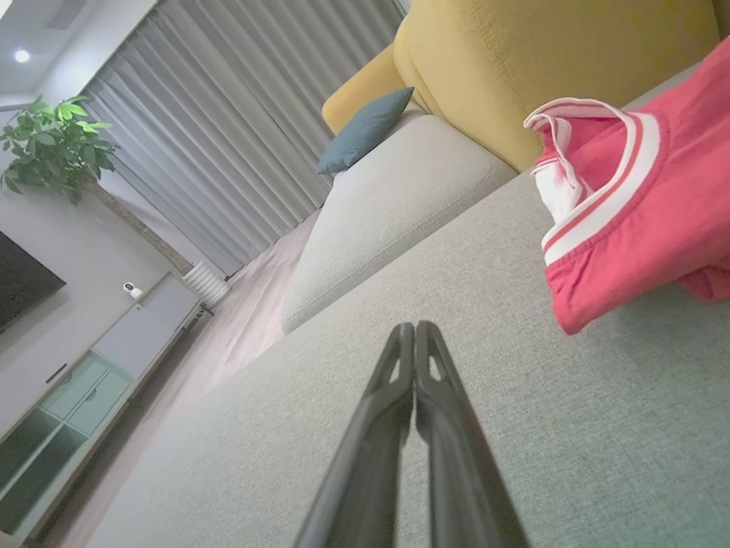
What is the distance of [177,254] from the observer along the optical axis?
3578 mm

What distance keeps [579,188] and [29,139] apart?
12.336ft

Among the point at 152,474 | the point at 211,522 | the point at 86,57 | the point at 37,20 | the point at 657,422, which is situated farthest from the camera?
the point at 86,57

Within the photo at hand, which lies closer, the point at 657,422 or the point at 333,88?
the point at 657,422

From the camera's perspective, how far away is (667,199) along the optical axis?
16.1 cm

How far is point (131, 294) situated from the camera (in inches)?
123.98

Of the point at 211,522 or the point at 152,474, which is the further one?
the point at 152,474

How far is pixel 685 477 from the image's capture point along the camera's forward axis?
0.418 feet

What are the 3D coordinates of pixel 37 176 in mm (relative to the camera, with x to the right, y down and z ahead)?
(-2400, -708, 3027)

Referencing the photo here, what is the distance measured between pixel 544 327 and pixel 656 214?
0.299 feet

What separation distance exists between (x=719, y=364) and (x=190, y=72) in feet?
13.687

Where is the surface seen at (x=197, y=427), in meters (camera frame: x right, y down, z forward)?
(-0.225, 0.208, 0.518)

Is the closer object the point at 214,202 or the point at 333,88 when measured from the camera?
the point at 333,88

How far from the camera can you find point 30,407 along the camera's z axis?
1981 millimetres

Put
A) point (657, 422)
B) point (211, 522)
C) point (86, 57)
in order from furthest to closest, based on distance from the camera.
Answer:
point (86, 57)
point (211, 522)
point (657, 422)

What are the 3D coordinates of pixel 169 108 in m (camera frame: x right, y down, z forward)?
(-1.736, -1.478, 3.675)

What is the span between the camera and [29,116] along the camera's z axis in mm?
2936

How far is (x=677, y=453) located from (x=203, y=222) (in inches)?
175.35

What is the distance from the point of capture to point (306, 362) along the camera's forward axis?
415mm

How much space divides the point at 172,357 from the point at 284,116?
2322mm

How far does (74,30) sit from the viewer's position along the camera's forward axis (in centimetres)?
339.7

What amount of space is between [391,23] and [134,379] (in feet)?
10.939

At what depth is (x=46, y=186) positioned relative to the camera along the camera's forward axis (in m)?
3.161
